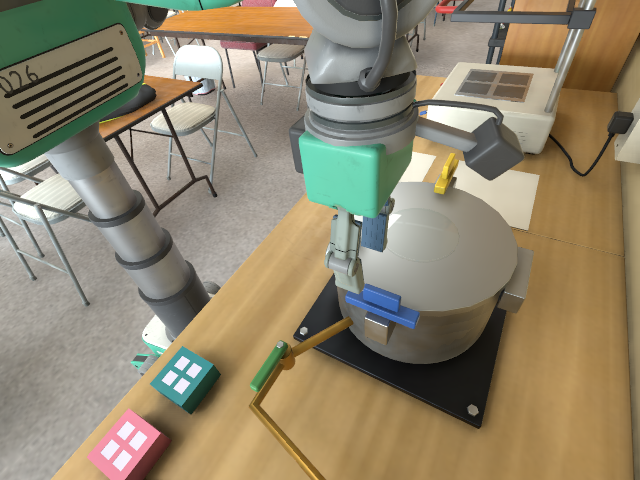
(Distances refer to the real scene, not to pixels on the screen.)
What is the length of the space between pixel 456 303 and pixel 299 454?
238 millimetres

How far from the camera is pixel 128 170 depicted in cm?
269.4

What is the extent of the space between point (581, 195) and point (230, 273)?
5.062ft

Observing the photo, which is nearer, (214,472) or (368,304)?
(368,304)

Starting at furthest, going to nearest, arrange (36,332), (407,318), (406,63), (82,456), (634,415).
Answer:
(36,332) → (82,456) → (634,415) → (407,318) → (406,63)

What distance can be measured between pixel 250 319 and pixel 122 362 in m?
1.285

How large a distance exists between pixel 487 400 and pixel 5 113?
2.547ft

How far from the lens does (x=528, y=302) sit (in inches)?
21.33

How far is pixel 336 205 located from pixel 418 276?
215 mm

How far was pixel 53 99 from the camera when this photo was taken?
1.745ft

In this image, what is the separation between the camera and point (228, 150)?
275.5 centimetres

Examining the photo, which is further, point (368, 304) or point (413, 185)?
point (413, 185)

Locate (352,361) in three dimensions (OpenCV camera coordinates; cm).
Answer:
(4.7, 17.7, 49.1)

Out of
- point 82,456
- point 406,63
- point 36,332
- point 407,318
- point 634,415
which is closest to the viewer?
point 406,63

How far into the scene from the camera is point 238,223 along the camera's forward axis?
82.81 inches

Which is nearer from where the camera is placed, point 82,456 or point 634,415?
point 634,415

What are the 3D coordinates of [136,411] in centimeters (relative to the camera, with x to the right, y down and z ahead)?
(-26.3, 24.6, 48.4)

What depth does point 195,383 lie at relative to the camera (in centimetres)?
46.8

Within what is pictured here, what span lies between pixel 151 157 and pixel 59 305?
1449 mm

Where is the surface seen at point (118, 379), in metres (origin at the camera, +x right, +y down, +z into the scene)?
(-0.872, 0.604, 1.461)

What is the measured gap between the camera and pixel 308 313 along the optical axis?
555mm

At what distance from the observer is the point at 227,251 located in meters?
1.941

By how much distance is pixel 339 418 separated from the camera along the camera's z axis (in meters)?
0.450
